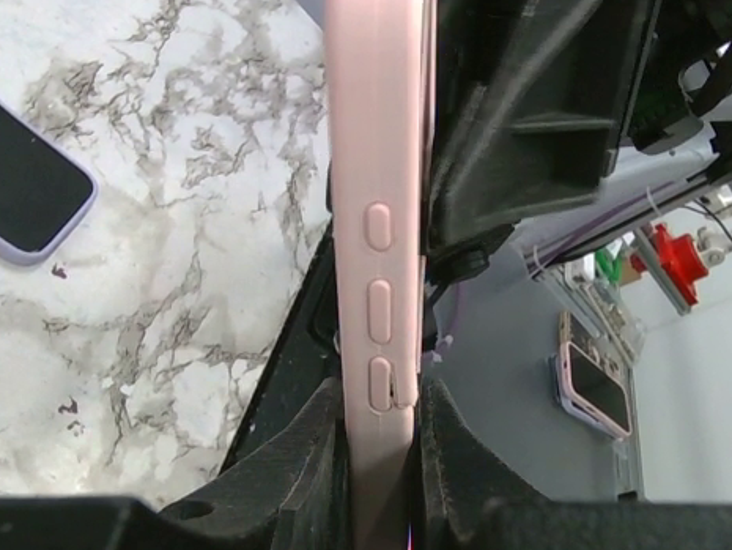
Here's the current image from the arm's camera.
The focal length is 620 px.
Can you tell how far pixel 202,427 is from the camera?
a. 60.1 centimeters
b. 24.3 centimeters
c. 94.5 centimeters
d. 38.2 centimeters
d
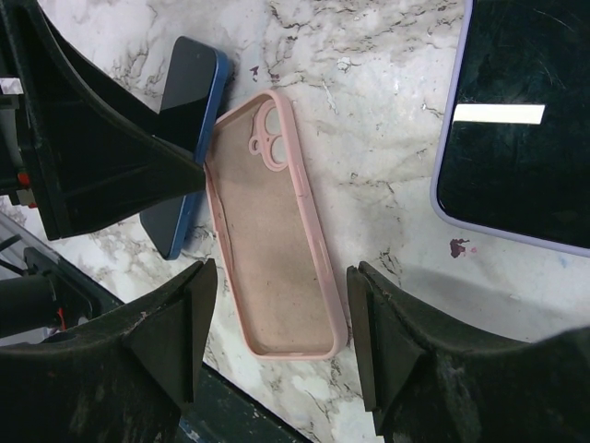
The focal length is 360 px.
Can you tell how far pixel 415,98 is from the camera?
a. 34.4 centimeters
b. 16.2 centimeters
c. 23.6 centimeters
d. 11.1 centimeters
b
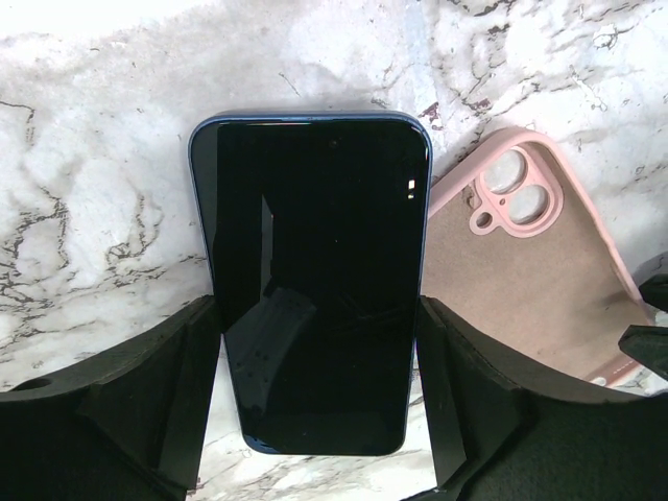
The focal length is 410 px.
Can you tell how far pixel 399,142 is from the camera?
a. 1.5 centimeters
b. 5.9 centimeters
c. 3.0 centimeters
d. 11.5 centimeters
d
